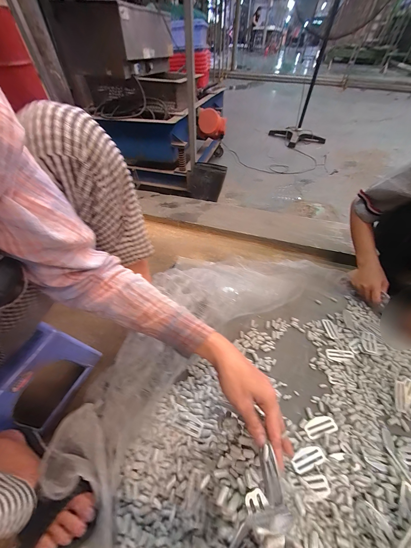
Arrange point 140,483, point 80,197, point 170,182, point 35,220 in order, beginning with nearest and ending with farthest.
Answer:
1. point 35,220
2. point 80,197
3. point 140,483
4. point 170,182

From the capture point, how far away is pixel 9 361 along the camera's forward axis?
0.401 metres

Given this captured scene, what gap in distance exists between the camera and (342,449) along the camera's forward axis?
377mm

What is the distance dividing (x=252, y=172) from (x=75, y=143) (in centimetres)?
186.0

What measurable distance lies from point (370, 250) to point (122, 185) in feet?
2.268

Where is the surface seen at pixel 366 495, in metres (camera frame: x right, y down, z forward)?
(0.266, 0.366, 0.336)

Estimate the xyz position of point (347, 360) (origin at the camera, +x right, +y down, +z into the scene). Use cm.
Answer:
(34.1, 20.9, 49.0)

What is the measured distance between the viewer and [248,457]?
0.264 metres

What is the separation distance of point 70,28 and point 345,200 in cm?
186.8

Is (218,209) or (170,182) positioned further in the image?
(170,182)

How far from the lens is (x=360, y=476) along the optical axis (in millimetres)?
349

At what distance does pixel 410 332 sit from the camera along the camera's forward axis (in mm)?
521

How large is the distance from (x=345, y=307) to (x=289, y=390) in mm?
302

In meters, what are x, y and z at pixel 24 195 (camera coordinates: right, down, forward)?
(-0.167, -0.072, 0.188)

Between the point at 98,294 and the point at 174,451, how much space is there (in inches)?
12.04

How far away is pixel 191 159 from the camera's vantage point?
114.5 cm

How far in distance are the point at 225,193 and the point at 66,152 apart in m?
1.403

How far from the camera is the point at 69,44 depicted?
3.568 feet

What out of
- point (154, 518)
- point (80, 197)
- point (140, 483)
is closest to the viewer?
point (80, 197)

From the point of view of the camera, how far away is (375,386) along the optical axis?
457 mm

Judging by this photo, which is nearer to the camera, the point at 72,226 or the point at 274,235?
the point at 72,226

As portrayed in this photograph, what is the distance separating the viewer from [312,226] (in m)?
0.972

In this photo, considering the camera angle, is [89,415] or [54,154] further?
[89,415]
